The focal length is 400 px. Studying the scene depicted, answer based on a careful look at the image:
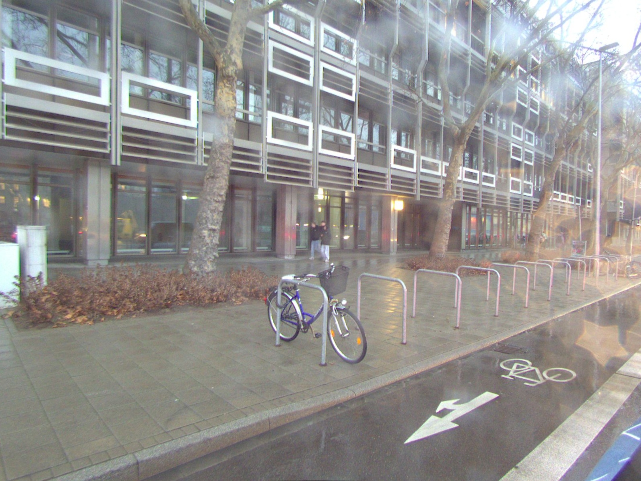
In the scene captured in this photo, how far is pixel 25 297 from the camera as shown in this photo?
5.77m

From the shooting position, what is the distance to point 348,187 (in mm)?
17496

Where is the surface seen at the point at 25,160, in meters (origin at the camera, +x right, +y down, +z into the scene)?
(-9.58, -2.51, 12.79)

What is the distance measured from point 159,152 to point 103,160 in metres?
1.64

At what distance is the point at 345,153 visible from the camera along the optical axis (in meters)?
17.1

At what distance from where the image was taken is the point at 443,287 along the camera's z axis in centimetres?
1059

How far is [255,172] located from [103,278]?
8.26 meters

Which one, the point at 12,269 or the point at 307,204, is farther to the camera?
the point at 307,204

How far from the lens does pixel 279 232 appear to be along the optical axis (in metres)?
17.2

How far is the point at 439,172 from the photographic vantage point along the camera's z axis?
2248 cm

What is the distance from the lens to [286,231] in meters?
16.9

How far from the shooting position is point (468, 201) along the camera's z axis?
2726 cm

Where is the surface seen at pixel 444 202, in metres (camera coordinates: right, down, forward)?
(4.78, -1.43, 15.43)

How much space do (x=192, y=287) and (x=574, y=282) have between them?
12.1 meters

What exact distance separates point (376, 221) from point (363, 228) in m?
1.23

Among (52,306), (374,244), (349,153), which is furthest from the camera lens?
(374,244)

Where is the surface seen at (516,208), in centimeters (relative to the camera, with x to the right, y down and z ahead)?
(1493, -235, 3050)

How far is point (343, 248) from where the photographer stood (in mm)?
23284

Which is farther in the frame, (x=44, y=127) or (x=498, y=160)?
(x=498, y=160)

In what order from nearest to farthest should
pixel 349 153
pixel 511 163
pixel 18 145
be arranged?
pixel 18 145 < pixel 349 153 < pixel 511 163

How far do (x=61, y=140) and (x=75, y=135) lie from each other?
1.13 metres

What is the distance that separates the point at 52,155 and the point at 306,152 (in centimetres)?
837

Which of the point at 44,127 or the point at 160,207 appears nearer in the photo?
the point at 44,127
